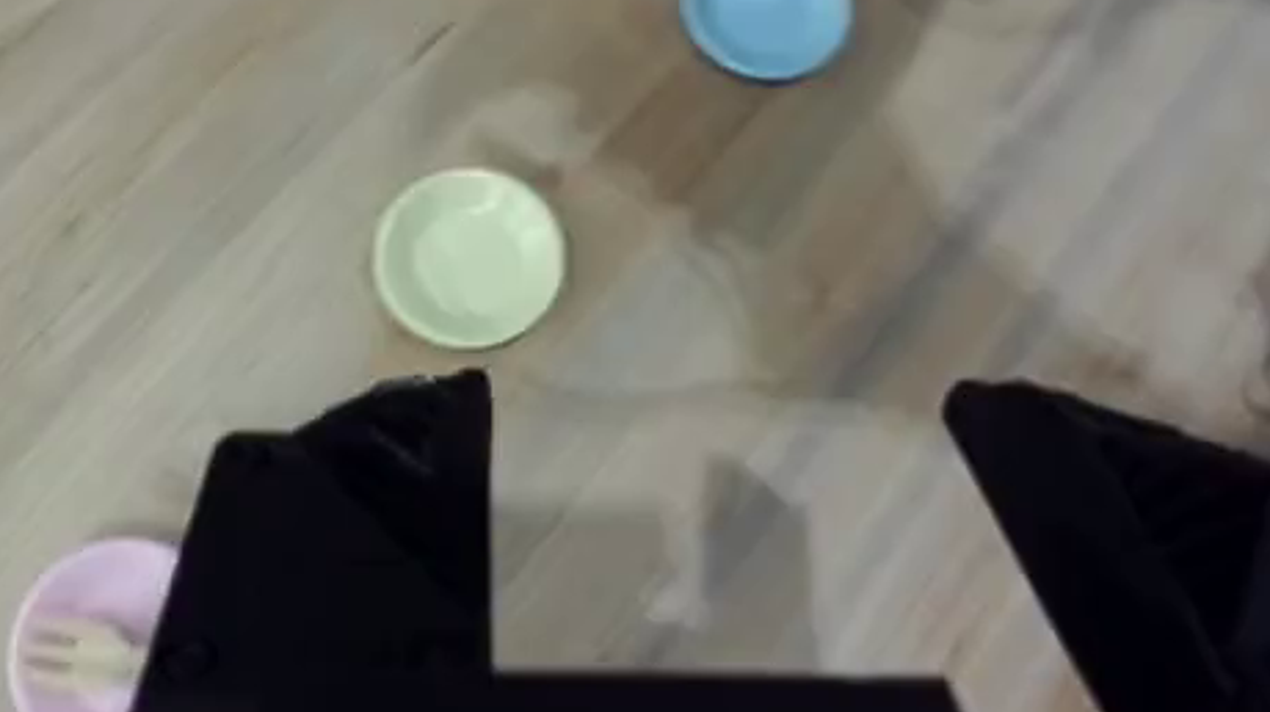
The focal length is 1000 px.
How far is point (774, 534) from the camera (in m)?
0.412
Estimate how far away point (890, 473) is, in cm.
42.2
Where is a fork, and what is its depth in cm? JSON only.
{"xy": [81, 660], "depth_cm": 37.1}
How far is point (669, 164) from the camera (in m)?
0.453
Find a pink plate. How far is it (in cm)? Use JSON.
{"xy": [106, 583], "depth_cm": 38.2}
